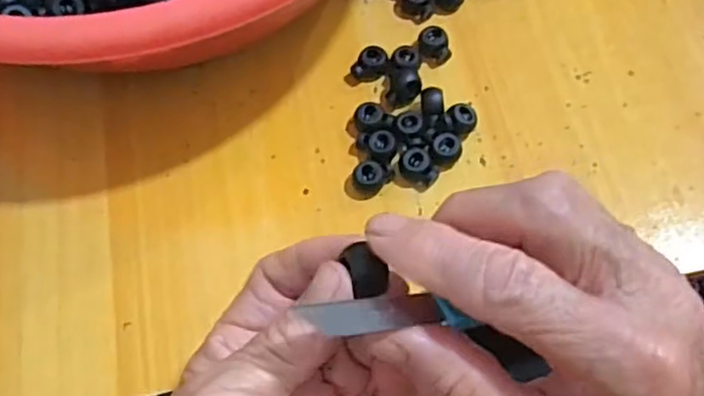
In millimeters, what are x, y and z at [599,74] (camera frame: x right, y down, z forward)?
(144, -72, 384)

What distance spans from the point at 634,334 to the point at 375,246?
75 millimetres

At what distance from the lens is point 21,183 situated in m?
0.379

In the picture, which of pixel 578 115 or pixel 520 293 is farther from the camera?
pixel 578 115

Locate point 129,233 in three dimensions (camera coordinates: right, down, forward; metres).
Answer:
(-0.118, 0.019, 0.362)

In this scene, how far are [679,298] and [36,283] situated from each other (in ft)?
0.999

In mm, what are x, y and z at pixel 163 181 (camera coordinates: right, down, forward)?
(-103, -9, 373)

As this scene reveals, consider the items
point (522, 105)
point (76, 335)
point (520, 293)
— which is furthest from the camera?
point (522, 105)

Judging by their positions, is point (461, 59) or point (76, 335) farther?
point (461, 59)

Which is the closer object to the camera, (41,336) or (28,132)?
(41,336)

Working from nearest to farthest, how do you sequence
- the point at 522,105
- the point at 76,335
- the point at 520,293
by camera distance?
1. the point at 520,293
2. the point at 76,335
3. the point at 522,105

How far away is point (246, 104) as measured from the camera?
389mm

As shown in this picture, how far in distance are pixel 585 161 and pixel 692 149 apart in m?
0.059

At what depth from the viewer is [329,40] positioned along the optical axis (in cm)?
40.3

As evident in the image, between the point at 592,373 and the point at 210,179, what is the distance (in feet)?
0.817

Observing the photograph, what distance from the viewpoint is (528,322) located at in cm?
17.7

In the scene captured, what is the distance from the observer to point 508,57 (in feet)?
1.287

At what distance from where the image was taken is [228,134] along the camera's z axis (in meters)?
0.383

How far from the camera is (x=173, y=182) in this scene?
1.222 ft

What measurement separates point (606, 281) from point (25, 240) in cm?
30.2

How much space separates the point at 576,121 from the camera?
14.70 inches

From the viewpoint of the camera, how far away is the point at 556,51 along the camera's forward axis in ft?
1.287

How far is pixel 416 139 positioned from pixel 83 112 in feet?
0.628
